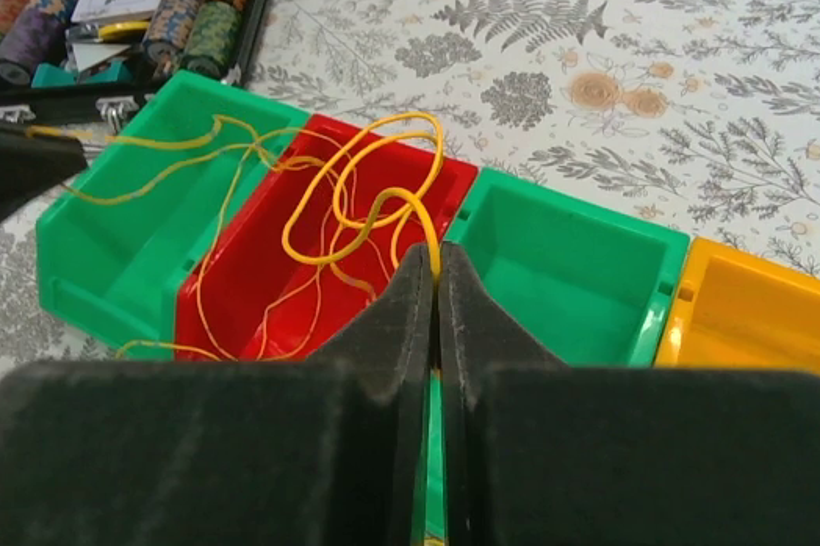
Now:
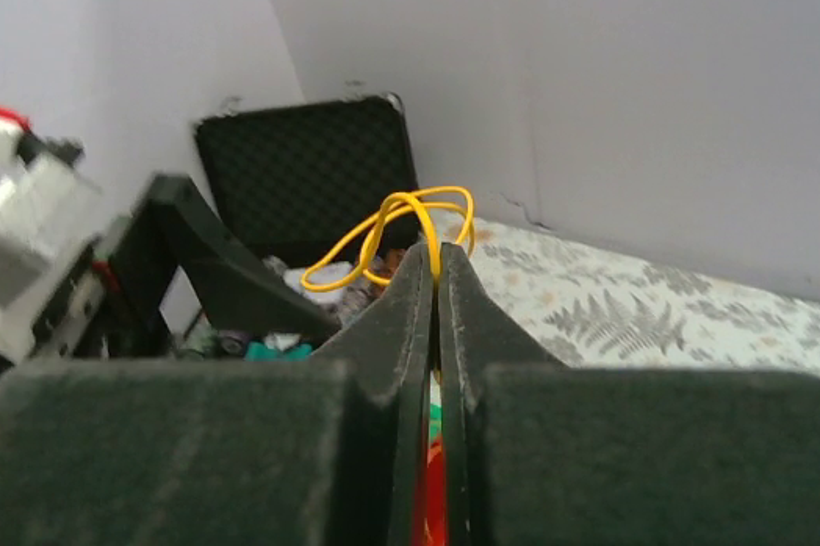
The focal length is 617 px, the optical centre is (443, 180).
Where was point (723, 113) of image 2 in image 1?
out of view
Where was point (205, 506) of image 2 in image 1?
on the gripper
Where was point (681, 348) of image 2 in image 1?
[601, 34]
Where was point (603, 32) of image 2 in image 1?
out of view
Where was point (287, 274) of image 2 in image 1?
out of view
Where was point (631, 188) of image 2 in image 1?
out of view
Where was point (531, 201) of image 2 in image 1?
out of view
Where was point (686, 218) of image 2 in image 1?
out of view
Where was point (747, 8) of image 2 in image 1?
out of view
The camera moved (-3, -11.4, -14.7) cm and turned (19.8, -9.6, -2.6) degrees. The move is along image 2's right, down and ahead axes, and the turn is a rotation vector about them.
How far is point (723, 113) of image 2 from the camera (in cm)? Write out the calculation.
Match in image 1: out of view, so can't triangulate
Depth by eye: about 63.1 cm
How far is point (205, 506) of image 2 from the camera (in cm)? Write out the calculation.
Match in image 1: it moves with the camera, so can't triangulate
Depth by eye: about 3.0 cm
